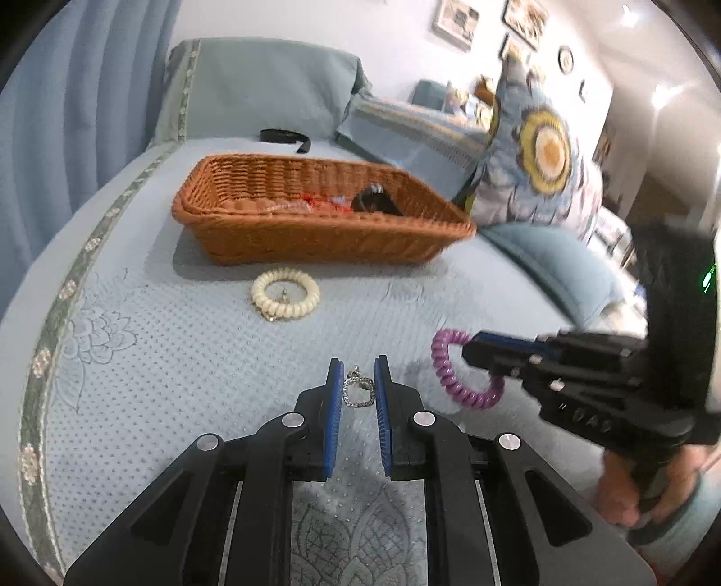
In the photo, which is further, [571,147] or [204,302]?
[571,147]

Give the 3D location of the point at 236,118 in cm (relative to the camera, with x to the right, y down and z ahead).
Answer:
(-46.2, -67.4, 80.8)

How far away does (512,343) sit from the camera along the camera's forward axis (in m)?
0.150

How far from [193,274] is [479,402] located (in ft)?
0.775

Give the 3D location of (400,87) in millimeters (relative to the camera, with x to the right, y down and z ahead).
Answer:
(214, -1107, 1141)

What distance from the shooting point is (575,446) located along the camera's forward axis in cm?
15.5

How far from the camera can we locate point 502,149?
0.410 meters

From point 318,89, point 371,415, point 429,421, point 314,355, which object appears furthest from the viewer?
point 318,89

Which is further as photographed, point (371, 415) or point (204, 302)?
point (204, 302)

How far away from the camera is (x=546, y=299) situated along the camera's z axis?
37.6 centimetres

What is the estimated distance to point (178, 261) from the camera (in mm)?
216

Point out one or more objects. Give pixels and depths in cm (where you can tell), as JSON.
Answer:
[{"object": "small sparkly square silver earring", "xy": [357, 393], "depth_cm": 12.3}, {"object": "bed cover", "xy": [189, 343], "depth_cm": 15.9}, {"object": "cream curly bracelet", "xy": [285, 300]}]

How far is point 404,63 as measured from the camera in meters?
1.043

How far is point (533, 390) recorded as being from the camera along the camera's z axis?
0.112 meters

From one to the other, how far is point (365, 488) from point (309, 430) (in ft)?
0.242

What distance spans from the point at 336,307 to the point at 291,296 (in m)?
0.037

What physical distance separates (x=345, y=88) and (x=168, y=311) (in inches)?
46.07

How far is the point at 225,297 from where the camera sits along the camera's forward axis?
19.8 centimetres
